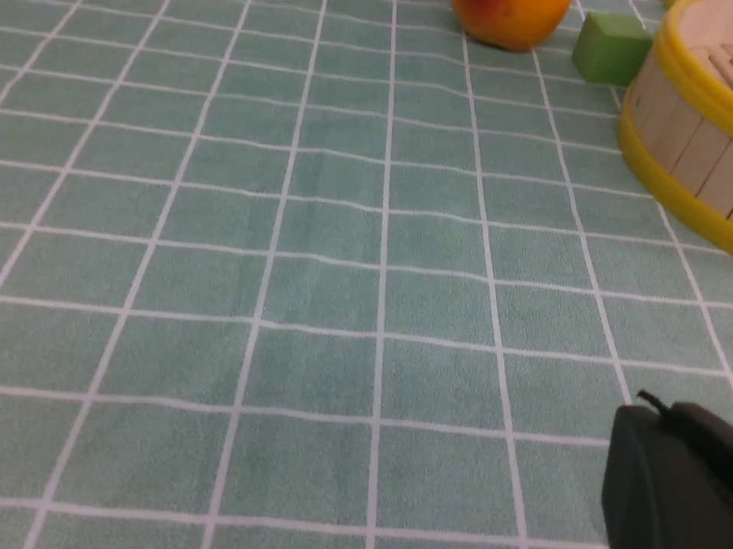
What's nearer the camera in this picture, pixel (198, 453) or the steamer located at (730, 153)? Pixel (198, 453)
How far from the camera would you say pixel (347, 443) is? Around 0.23 meters
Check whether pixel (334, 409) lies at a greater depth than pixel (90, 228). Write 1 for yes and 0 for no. 0
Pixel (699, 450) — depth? Around 0.09 meters
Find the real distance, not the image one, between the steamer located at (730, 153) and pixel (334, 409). Around 0.22 meters
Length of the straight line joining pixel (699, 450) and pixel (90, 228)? Around 0.26 meters
